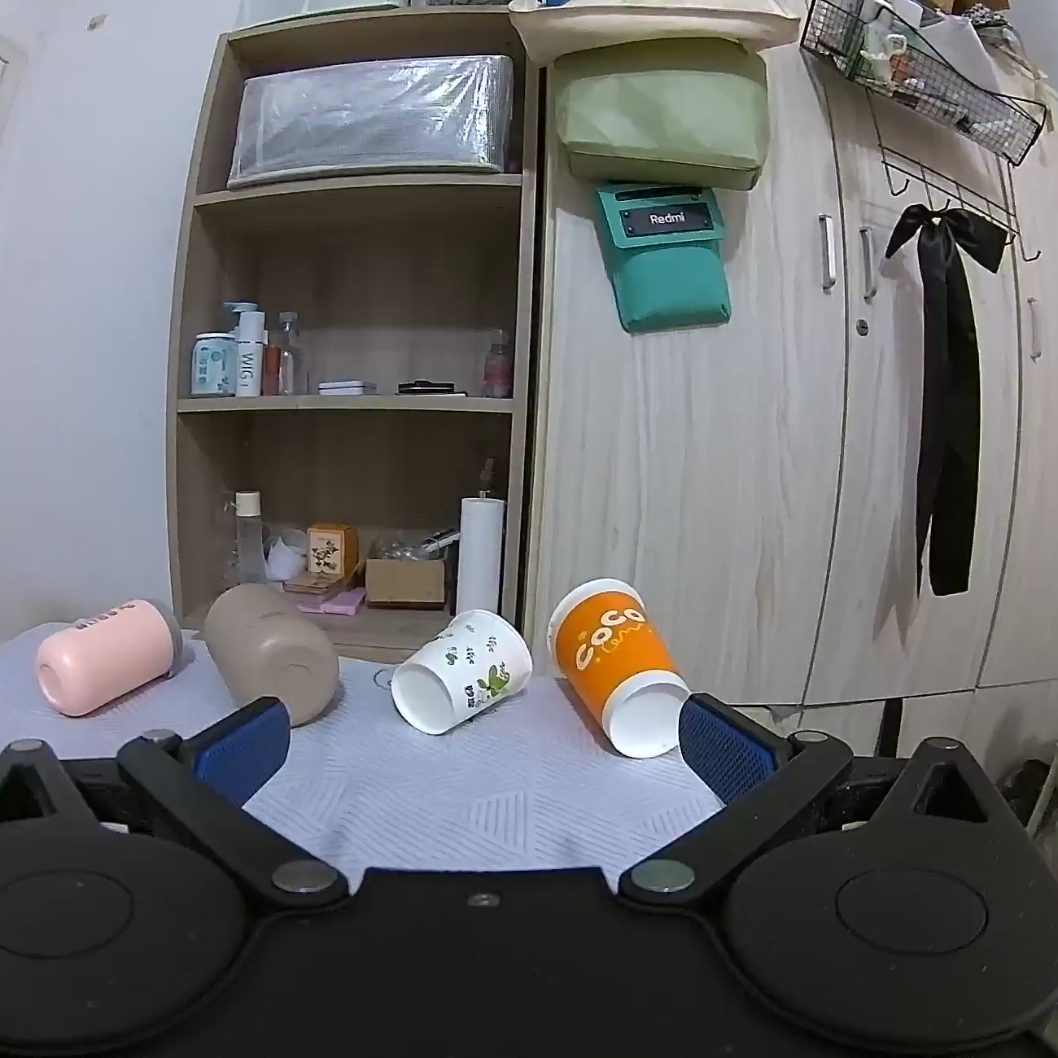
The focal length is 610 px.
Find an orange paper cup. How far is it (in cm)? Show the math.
Location: (604, 644)
Opposite edges: (577, 692), (664, 646)
Apparent size = √((664 − 577)² + (692 − 646)²) = 98 px
Real size ≈ 6.7 cm
Distance from the camera = focal length × real size ÷ apparent size = 610 × 6.7 ÷ 98 = 41.7 cm
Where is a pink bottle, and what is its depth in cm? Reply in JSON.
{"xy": [89, 662], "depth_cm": 33.7}
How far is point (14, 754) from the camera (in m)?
0.069
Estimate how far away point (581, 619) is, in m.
0.436
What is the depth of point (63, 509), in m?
1.122
